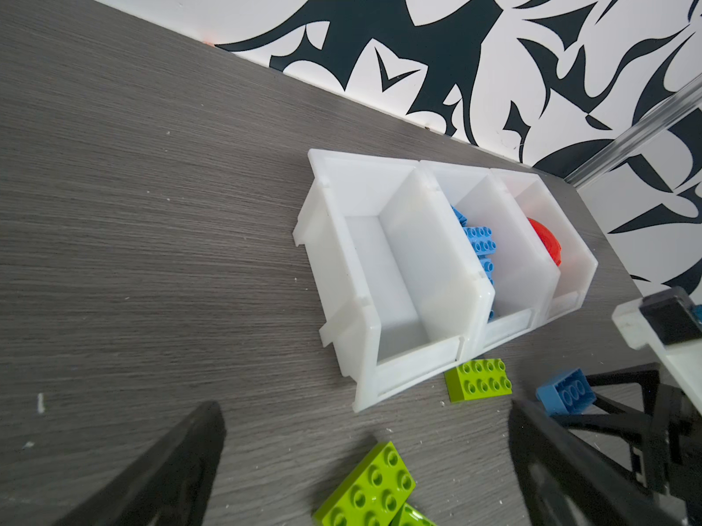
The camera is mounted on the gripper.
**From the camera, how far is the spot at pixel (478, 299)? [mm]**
About 237 mm

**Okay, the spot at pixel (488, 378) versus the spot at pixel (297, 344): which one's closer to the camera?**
The spot at pixel (297, 344)

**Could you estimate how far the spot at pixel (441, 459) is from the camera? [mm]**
About 245 mm

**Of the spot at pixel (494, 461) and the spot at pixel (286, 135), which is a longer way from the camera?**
The spot at pixel (286, 135)

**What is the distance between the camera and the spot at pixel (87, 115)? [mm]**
About 254 mm

